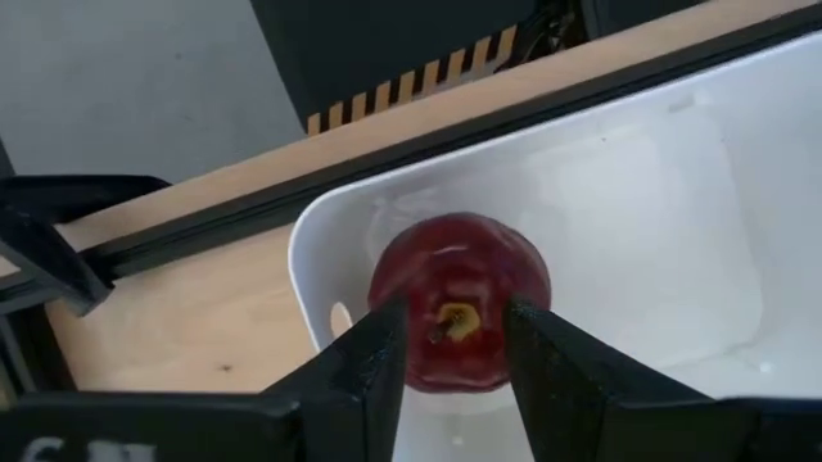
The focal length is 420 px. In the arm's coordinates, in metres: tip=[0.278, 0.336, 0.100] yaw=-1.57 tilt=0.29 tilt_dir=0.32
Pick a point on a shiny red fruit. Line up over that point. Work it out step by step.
Shiny red fruit: at (461, 302)
Where the gripper would land: (453, 289)
Offset right in the image ≈ 0.003 m
Offset up in the image ≈ -0.004 m
Image right, in the arm's axes = (cos(yaw), sin(yaw)) = (cos(-1.57), sin(-1.57)) = (0.001, -1.000)
Image up, in the arm's axes = (-sin(yaw), cos(yaw)) = (1.000, 0.001)
Move = offset right × image right + offset up × image up = 0.003 × (0.001, -1.000) + (-0.004) × (1.000, 0.001) = (-0.004, -0.003) m
Target = tip + move = (0.278, 0.336) + (-0.004, -0.003) = (0.274, 0.333) m
Length of the move = √((-0.004)² + (-0.003)²) = 0.005 m
Lined up to begin with (within 0.02 m)? 0.005 < 0.02, so yes
